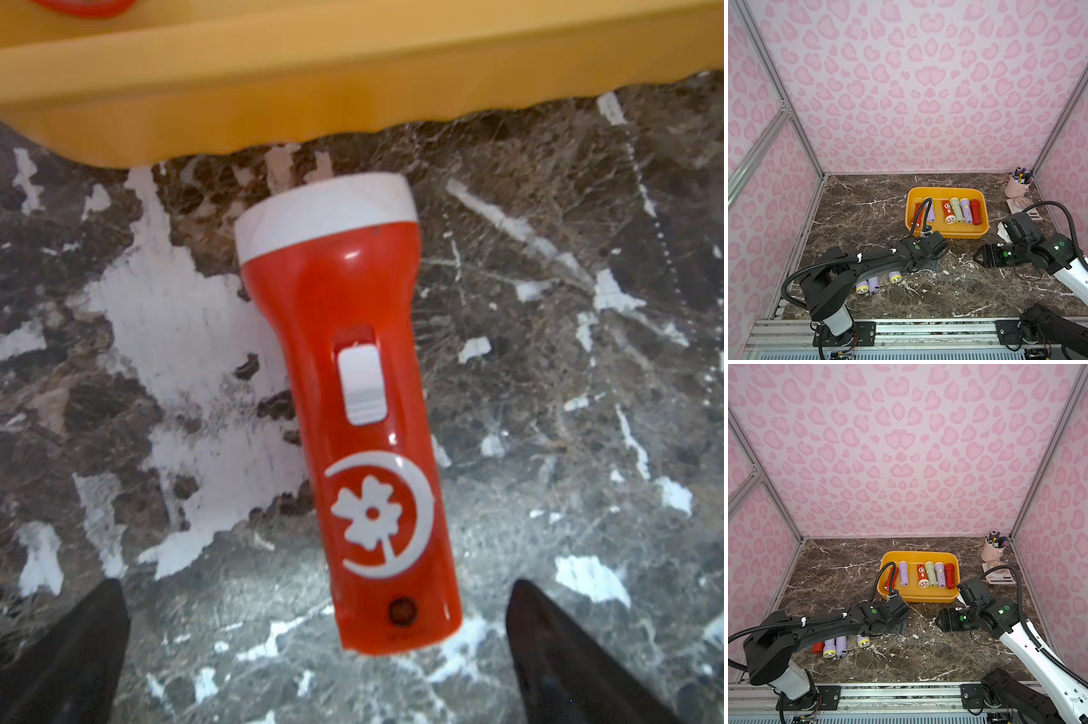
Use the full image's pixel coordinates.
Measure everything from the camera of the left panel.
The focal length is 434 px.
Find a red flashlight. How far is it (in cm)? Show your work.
Pixel: (345, 405)
Opposite edges: (318, 183), (399, 651)
Span in the image = √((399 - 318)² + (651 - 183)²) = 475 px
Physical span ≈ 11.2 cm
Distance = focal length · physical span / span in the image = 434 · 11.2 / 475 = 10.2 cm
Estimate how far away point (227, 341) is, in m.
0.141
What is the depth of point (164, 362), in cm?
14.1
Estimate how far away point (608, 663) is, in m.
0.070
